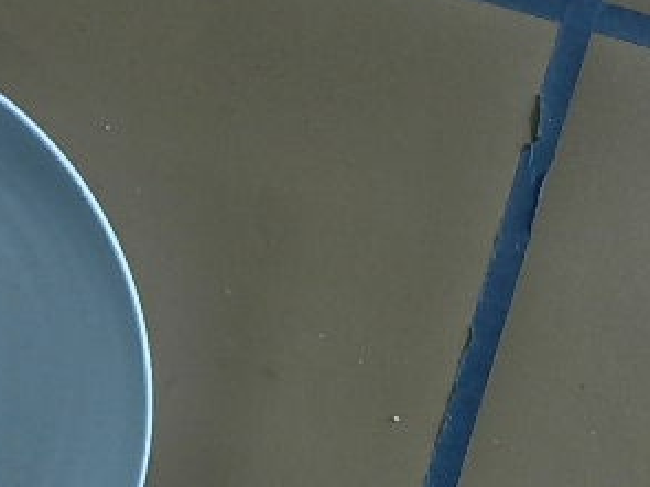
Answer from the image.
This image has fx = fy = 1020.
As far as I can tell, the surface at (362, 128) is 12.7in from the camera.
As far as I can tell, the surface at (514, 366) is 12.9in from the camera.
As far as I can tell, the surface at (208, 430) is 13.0in from the camera.
As far as I can tell, the surface at (386, 239) is 12.8in from the camera.
As far as I can tell, the surface at (177, 139) is 12.7in from the camera.
As far as I can tell, the surface at (373, 234) is 12.8in from the camera.
The surface at (201, 95) lies at roughly 12.7in from the camera.
